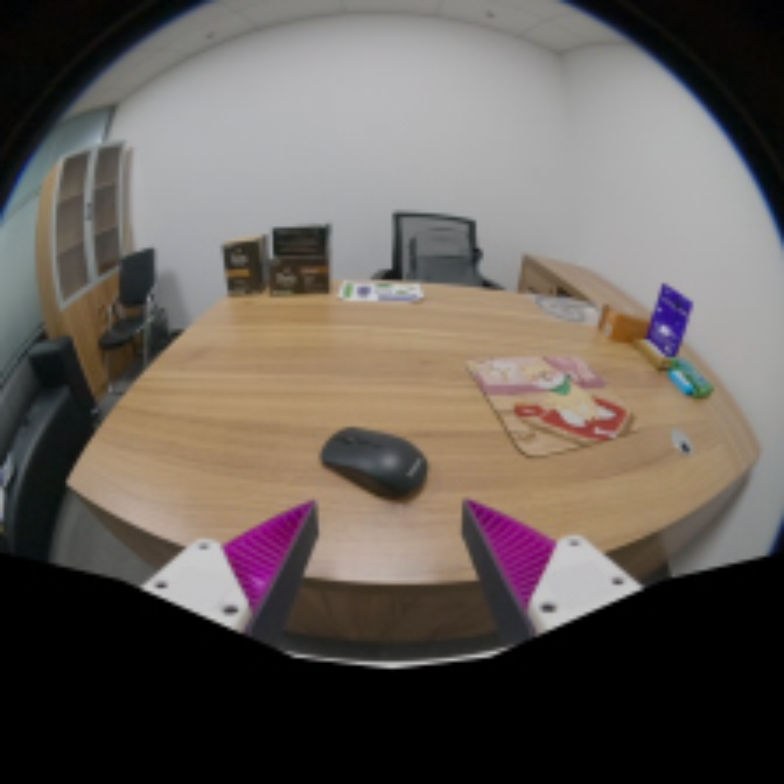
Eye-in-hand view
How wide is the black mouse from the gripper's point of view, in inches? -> ~2.0in
